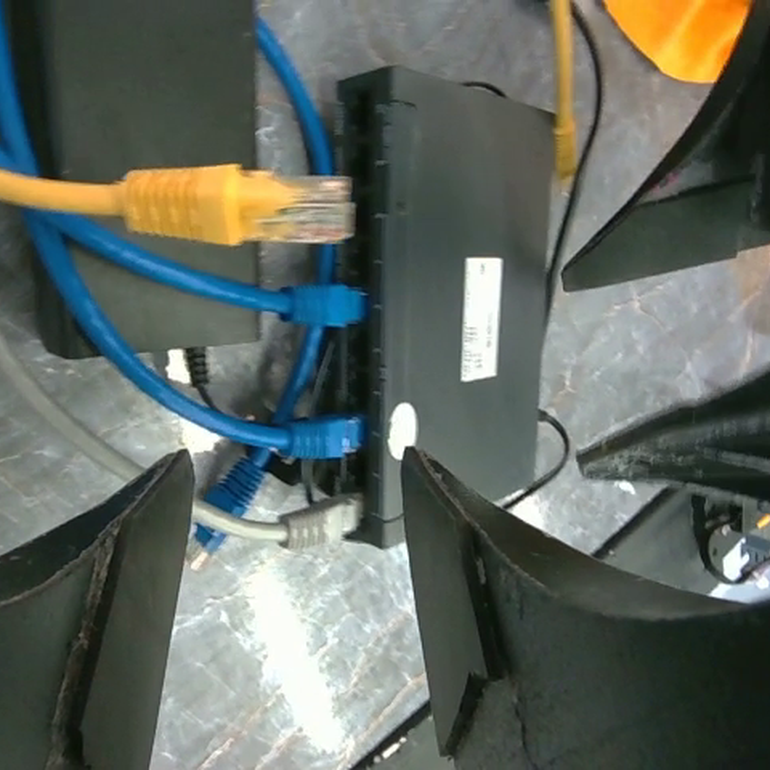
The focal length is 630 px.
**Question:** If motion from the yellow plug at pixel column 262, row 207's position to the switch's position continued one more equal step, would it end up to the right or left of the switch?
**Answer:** Right.

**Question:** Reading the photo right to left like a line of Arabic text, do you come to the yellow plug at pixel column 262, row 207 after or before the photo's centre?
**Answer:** After.

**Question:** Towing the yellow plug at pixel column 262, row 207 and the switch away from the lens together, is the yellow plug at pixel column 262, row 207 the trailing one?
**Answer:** Yes.

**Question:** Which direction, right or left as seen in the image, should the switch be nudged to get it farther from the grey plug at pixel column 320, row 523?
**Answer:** Right.

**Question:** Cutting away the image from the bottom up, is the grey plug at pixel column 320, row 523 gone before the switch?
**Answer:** Yes.

